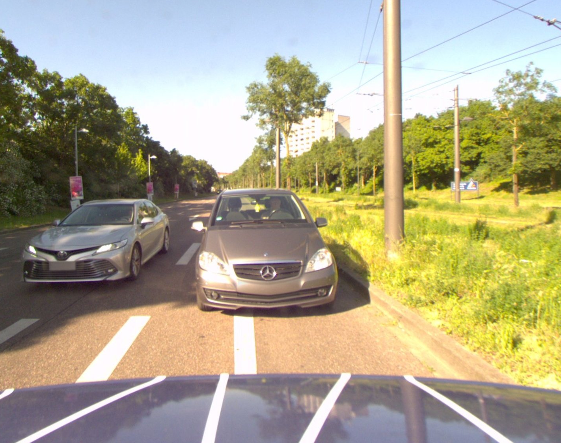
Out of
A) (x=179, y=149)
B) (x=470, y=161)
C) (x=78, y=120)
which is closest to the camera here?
(x=78, y=120)

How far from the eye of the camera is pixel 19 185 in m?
21.9

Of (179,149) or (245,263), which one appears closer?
(245,263)

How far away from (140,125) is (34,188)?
108 ft

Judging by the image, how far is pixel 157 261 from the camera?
849 centimetres

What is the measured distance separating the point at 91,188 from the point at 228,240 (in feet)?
105

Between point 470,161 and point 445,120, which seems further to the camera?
point 470,161

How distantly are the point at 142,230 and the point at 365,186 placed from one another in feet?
237

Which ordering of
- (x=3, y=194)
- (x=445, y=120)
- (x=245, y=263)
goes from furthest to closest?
(x=445, y=120), (x=3, y=194), (x=245, y=263)

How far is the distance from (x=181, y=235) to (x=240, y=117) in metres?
9.46

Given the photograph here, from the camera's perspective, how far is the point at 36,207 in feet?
66.9

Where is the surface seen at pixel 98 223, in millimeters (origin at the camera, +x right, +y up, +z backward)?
(-4169, -53, -7549)

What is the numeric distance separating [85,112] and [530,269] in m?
31.5

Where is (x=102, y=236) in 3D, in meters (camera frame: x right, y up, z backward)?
(-3.29, -0.28, -6.12)

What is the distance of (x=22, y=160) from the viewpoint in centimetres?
2328

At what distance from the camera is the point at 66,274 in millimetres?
5140

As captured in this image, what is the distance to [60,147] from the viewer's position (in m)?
27.3

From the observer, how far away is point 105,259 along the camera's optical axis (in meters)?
5.41

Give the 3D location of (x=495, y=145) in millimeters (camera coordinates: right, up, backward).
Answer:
(25678, 9599, -48597)

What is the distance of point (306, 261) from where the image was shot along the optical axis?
14.7 ft

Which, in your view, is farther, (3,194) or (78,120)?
(78,120)

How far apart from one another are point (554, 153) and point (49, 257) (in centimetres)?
4337

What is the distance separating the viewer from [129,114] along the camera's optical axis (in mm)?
51635
